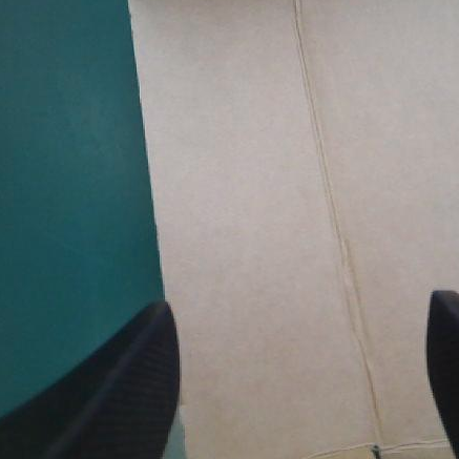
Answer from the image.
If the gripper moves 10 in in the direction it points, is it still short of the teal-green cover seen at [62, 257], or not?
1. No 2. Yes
1. No
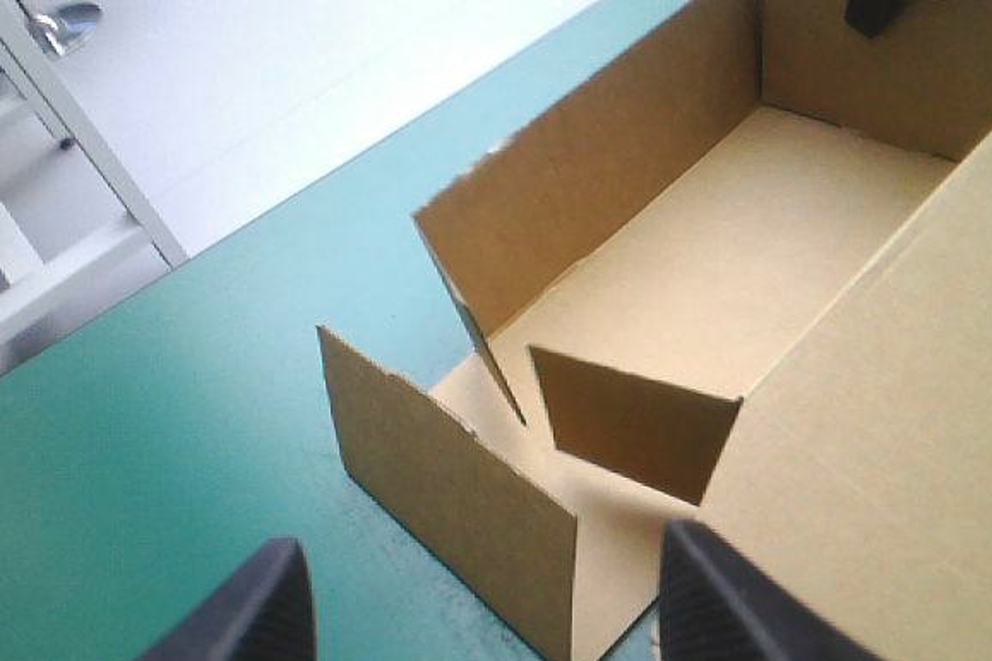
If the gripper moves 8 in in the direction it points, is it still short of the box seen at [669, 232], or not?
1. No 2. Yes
2. Yes
